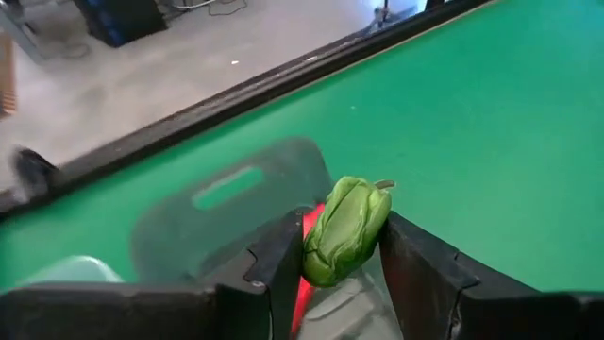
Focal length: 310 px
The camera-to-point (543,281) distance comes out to 22cm.
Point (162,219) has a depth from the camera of 29cm.
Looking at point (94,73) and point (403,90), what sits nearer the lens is point (403,90).
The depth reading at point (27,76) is 193cm.
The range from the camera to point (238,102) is 37cm.
